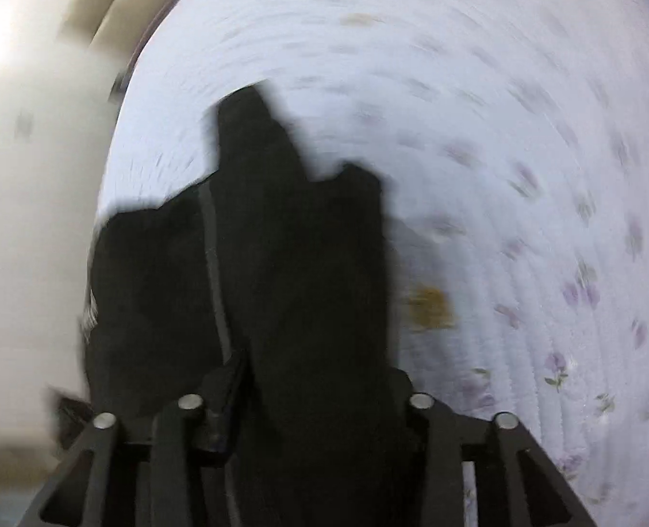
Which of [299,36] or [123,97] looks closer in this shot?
[299,36]

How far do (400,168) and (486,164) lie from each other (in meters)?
0.053

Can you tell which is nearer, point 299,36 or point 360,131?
point 360,131

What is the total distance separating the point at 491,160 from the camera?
0.135 metres

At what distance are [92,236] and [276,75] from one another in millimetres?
1603

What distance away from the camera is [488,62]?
0.138m

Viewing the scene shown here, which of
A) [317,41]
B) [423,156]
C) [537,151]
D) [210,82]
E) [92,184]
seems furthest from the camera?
[92,184]

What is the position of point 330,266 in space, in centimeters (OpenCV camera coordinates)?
(0.2, 0.1, 10.2)

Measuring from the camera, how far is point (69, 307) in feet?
3.425

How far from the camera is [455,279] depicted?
14.1 cm

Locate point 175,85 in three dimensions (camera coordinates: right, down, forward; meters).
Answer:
(-0.296, -0.369, 0.468)

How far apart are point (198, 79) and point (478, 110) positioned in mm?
452

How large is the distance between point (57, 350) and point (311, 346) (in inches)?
60.31

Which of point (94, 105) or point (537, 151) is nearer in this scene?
point (537, 151)

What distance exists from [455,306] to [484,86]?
135 millimetres

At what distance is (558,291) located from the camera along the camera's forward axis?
108 millimetres

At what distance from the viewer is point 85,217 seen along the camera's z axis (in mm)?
1258

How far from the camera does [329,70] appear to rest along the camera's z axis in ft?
0.717

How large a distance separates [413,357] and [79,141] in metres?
2.142

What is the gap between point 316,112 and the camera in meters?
0.219

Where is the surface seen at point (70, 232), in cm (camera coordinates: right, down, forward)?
(-136.8, -19.1, 115.8)

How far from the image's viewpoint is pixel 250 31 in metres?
0.329

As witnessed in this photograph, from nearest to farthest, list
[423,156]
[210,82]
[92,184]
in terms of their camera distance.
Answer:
[423,156] < [210,82] < [92,184]
